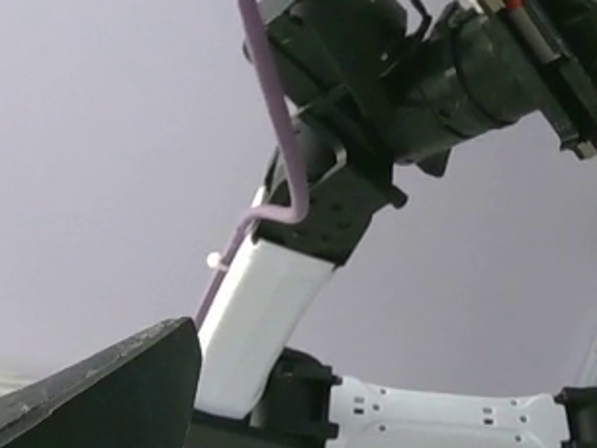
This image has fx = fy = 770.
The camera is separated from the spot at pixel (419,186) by 33 inches.
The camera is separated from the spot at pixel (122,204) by 35 inches.
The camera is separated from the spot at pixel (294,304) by 19 inches.
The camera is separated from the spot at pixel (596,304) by 35 inches.
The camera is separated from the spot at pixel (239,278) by 19 inches.
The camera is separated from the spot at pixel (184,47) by 31 inches.
